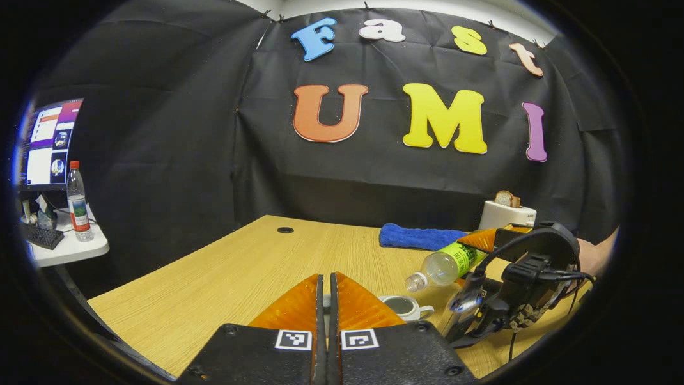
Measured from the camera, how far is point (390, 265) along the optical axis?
44.2 centimetres

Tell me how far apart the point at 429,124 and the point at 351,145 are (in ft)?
1.033

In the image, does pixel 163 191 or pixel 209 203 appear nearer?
pixel 163 191

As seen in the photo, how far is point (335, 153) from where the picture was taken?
0.764 metres

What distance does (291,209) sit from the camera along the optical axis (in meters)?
0.827

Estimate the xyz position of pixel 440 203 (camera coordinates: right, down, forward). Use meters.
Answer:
(0.362, 0.046, 0.684)

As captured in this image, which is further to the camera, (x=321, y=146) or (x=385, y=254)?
(x=321, y=146)

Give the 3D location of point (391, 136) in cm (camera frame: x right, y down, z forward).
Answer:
(18.8, -23.6, 72.2)

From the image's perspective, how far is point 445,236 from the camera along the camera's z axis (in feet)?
1.899

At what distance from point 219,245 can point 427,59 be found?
3.621 ft

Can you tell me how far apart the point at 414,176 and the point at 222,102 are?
0.885 m

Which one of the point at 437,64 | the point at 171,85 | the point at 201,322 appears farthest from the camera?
the point at 437,64

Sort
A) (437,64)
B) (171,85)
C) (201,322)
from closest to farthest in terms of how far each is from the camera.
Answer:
1. (201,322)
2. (171,85)
3. (437,64)

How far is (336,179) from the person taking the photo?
75.4 centimetres

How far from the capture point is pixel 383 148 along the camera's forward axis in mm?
726

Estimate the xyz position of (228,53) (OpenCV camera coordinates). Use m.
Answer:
(-0.541, -0.792, 0.666)

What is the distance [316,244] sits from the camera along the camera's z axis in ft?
1.784

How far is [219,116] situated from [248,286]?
31.86 inches

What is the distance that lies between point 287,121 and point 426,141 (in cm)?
57.1

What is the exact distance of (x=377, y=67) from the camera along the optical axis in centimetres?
73.7

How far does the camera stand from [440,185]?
67.3cm

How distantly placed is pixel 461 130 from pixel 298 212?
2.442 feet

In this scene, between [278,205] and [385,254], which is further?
[278,205]
